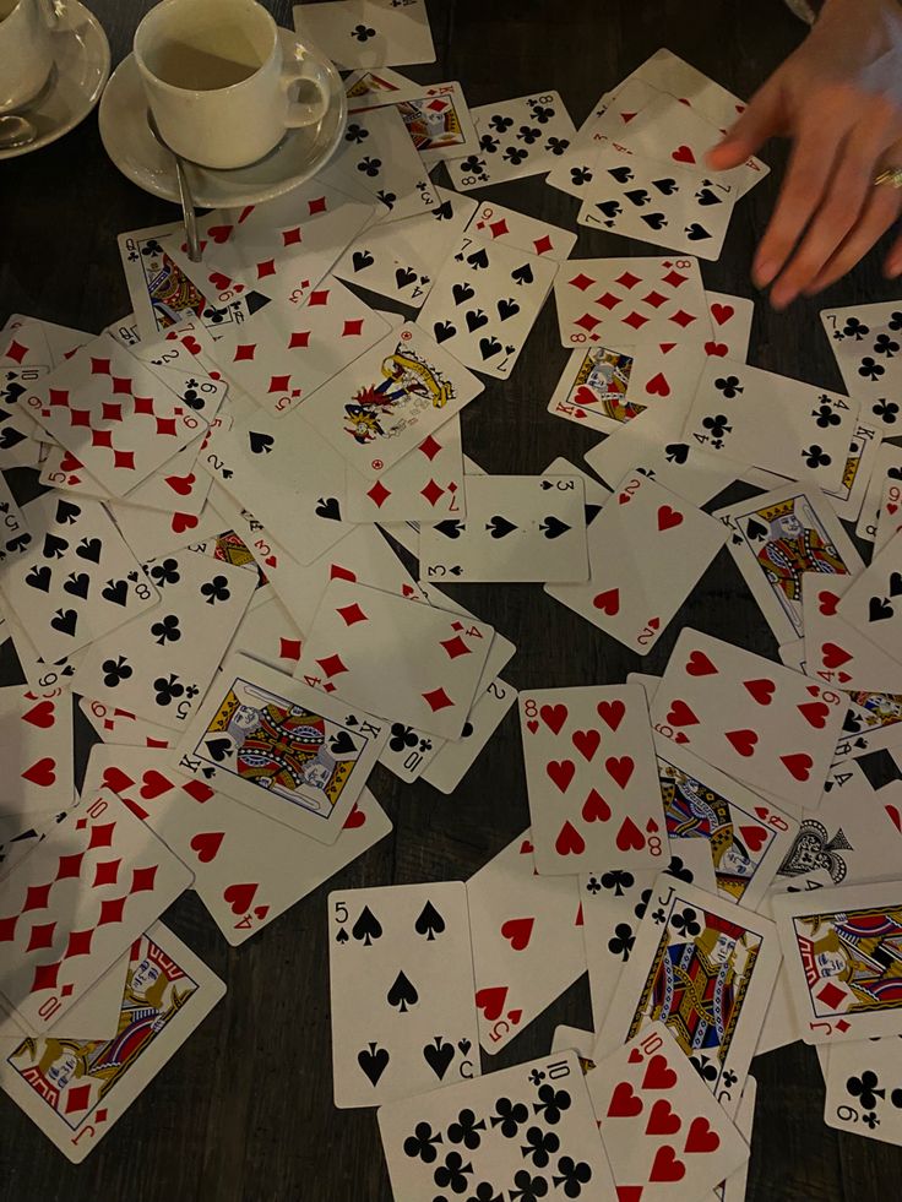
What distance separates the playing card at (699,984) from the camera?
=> Roughly 74.0 centimetres.
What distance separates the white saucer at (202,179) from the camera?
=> Roughly 83.3 centimetres.
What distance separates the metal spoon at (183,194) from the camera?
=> Roughly 82.2 centimetres.
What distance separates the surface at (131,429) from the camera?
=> Roughly 83.2 centimetres.
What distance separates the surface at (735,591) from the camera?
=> Roughly 81.1 centimetres.
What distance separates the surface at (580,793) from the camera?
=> Roughly 76.8 centimetres.
